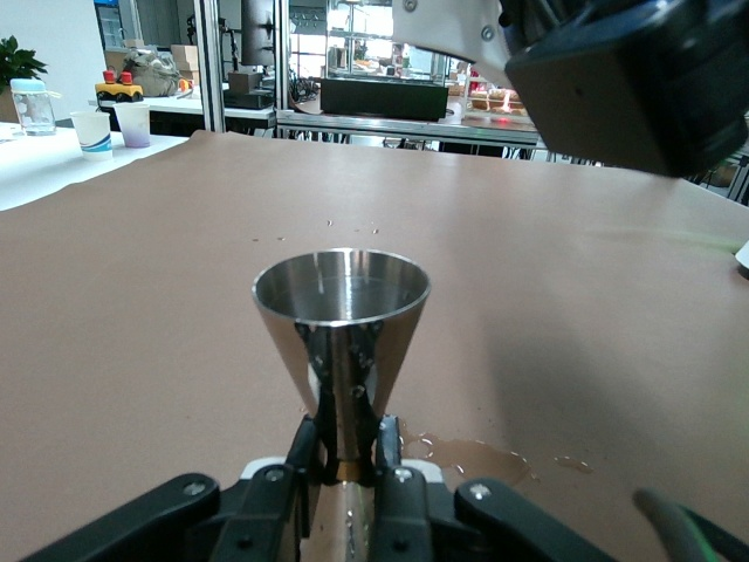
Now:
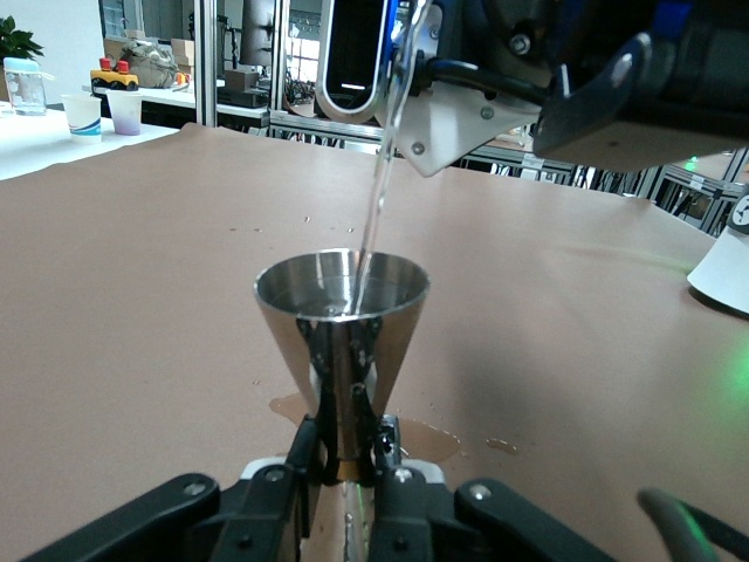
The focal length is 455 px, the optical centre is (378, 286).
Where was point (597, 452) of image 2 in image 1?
[672, 462]
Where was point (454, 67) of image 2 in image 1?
moved
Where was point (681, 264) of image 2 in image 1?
[725, 241]
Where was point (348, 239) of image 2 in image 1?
[374, 241]
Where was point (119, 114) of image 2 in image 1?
[128, 126]
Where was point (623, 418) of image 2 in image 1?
[692, 420]
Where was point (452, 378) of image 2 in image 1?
[503, 388]
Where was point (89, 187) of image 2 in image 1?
[106, 206]
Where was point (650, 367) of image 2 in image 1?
[710, 359]
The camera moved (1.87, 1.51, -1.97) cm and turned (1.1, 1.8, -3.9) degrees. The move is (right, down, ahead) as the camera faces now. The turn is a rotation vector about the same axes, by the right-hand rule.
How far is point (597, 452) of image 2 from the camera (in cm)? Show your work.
In image 1: (672, 462)
Lens distortion: small
With the camera's turn undone = (672, 462) rotated by (-1.1, -1.8, 3.9) degrees = (642, 488)
Disparity in x = 642 − 597 = 45 px
Pixels from centre = 642 − 378 = 264 px
Depth = (focal length × move right − pixels from centre × move ahead) / disparity = (455 × 1.87 − 264 × (-1.97)) / 45 = (850.85 − (-520.08)) / 45 = 1370.93 / 45 = 30.5 cm
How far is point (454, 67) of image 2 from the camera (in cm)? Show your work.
In image 1: it moved, so can't triangulate
Estimated depth ≈ 19.4 cm
